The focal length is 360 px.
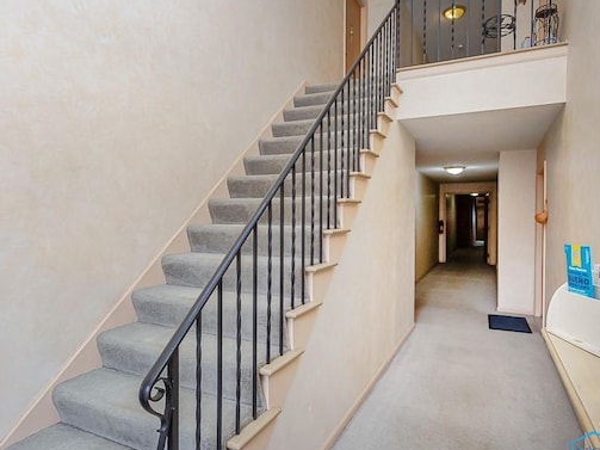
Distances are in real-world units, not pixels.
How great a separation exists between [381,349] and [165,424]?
2.48 meters

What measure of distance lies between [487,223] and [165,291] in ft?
37.2

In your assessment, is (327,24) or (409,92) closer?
(409,92)

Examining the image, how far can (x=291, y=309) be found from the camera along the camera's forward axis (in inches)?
73.5

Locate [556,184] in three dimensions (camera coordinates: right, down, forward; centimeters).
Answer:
(246, -39, 333)

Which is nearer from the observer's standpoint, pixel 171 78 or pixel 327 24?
pixel 171 78

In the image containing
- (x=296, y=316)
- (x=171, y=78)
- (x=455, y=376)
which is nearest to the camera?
(x=296, y=316)

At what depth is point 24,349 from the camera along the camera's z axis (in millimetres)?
1792

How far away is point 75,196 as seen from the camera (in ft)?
6.70

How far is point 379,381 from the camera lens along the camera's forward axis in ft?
10.2

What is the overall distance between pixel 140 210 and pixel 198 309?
139 cm

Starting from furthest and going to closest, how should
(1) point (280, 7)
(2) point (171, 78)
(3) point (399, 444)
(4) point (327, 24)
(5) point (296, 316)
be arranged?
1. (4) point (327, 24)
2. (1) point (280, 7)
3. (2) point (171, 78)
4. (3) point (399, 444)
5. (5) point (296, 316)

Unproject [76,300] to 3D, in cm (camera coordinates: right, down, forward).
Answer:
(-124, 42, 204)

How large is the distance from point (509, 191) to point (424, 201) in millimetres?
3057

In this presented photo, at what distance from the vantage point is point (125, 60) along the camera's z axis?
7.68ft

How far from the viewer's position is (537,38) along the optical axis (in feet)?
12.8

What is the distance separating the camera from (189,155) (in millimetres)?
2817

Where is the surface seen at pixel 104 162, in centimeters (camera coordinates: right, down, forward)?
(-116, -37, 220)

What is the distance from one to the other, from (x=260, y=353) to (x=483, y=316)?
4356 millimetres

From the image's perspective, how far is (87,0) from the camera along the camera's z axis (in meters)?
2.12

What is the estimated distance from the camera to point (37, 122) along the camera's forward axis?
6.11 ft

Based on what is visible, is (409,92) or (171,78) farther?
(409,92)

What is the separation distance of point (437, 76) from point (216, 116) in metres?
2.08
